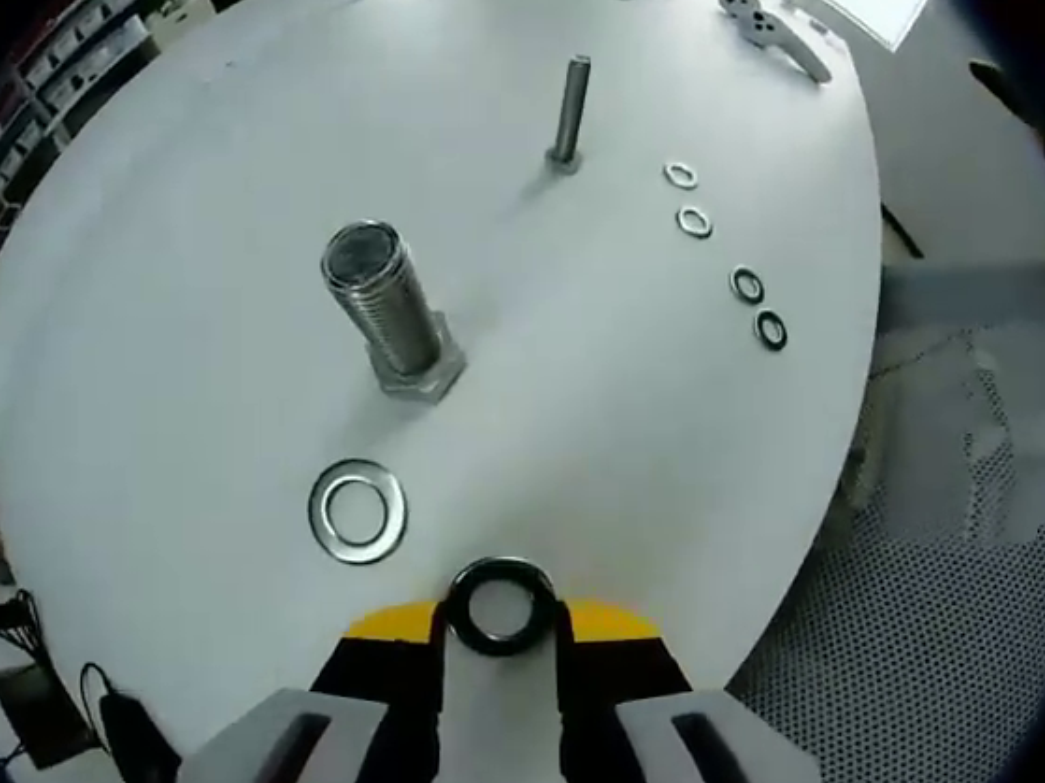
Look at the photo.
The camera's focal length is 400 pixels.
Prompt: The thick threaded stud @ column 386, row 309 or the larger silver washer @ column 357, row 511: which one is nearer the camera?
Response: The thick threaded stud

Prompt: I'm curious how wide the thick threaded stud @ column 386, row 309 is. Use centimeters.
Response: 1.8 cm

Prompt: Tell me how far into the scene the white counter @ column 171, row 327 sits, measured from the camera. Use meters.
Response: 0.141 m

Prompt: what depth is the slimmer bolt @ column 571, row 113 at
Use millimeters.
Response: 119 mm

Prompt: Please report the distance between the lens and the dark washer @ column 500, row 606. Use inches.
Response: 4.8 in

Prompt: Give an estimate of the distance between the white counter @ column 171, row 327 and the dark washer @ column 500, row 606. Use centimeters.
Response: 19.5 cm

